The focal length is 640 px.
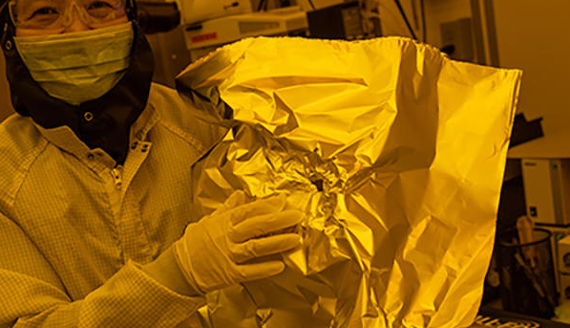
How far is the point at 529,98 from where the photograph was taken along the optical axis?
196cm

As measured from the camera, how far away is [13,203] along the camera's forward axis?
992mm

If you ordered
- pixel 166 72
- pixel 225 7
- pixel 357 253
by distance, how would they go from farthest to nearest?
1. pixel 166 72
2. pixel 225 7
3. pixel 357 253

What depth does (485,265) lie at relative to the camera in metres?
0.80

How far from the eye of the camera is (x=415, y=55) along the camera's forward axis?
0.86 meters

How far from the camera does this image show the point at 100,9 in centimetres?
106

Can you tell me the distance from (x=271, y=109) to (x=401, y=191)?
20cm

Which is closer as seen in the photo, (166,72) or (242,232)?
(242,232)

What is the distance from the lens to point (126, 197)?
104 cm

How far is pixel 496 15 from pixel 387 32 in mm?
457

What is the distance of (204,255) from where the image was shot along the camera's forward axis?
845 millimetres

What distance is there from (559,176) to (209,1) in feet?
3.92

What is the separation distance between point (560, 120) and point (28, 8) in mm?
1503

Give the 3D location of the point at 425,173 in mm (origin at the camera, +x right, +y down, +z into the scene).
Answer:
(176, 12, 812)

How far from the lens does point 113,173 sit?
105 centimetres

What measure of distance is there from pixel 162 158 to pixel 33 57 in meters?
0.26

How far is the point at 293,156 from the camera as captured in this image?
83 centimetres

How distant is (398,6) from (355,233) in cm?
164

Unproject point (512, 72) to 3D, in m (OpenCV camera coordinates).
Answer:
(0.30, -0.12, 0.87)

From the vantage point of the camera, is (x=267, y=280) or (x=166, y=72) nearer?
(x=267, y=280)

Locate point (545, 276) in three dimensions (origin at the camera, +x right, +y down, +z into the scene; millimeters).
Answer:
(581, 252, 1455)

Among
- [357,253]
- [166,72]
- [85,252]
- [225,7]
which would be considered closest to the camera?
[357,253]

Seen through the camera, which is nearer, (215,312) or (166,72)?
(215,312)
